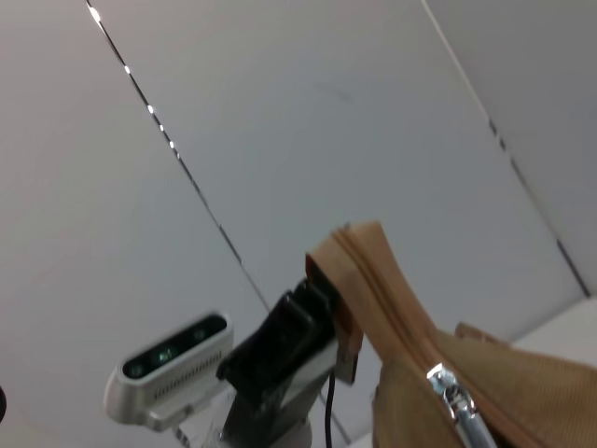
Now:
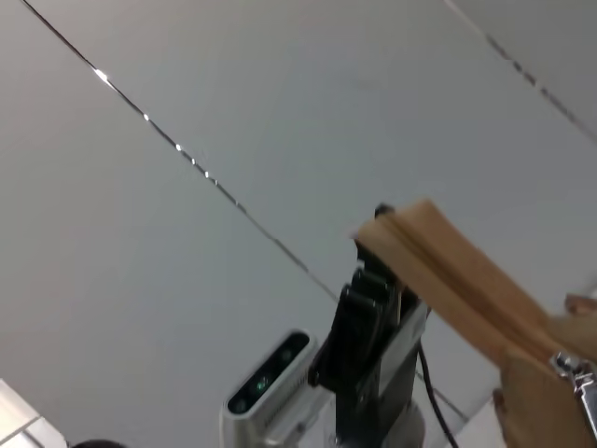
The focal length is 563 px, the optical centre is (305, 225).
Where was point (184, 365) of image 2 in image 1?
[83, 323]
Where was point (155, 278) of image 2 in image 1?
[81, 227]
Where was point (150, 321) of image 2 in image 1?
[62, 269]
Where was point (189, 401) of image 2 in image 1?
[77, 361]
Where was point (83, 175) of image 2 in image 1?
[39, 103]
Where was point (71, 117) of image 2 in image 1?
[46, 41]
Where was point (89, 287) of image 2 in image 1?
[9, 216]
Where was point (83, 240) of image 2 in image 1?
[19, 167]
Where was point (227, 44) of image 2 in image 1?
[225, 22]
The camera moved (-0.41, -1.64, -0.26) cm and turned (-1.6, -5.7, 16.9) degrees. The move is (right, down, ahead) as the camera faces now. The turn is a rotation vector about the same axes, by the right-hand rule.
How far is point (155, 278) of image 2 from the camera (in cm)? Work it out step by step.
Same point in image 1: (81, 227)
Lens distortion: small
With the camera's turn undone = (81, 227) rotated by (1.6, 5.7, -16.9) degrees = (151, 266)
Parallax in y = 266 - 278 = -12 px
Pixels from centre = 266 - 225 = 41 px
Depth = (focal length * move down - pixels from centre * move ahead) / parallax = (563 * (-1.64) - 41 * (-0.26)) / (-12) = (-923.32 - (-10.66)) / (-12) = -912.66 / (-12) = 76.1 cm
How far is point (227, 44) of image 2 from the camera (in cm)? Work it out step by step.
Same point in image 1: (225, 22)
Lens distortion: small
With the camera's turn undone = (225, 22) rotated by (1.6, 5.7, -16.9) degrees = (223, 31)
Parallax in y = 31 - 44 = -13 px
Pixels from centre = 31 - 225 = -194 px
Depth = (focal length * move down - pixels from centre * move ahead) / parallax = (563 * (-1.64) - (-194) * (-0.26)) / (-13) = (-923.32 - 50.44) / (-13) = -973.76 / (-13) = 74.9 cm
